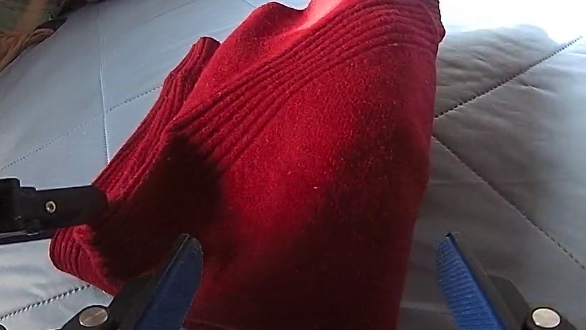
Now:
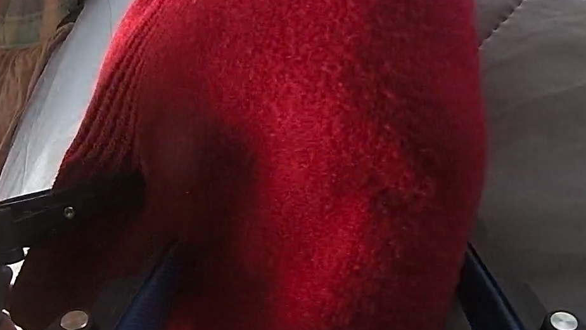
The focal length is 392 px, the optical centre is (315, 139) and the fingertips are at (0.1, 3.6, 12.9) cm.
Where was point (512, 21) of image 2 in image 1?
[432, 123]
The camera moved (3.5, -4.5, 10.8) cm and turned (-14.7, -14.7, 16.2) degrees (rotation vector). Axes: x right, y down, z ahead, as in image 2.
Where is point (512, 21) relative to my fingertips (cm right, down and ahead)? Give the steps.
Same point in image 1: (432, 123)
Lens distortion: too large to triangulate
Estimated depth ≈ 13.6 cm
Right of the camera ≈ 7.8 cm
Down from the camera ≈ -4.7 cm
From the fingertips = (right, down, depth) - fingertips = (7.8, -4.7, 13.6) - (0.1, 3.6, 12.9) = (7.7, -8.3, 0.7) cm
Would closing now pinch that exact spot? no
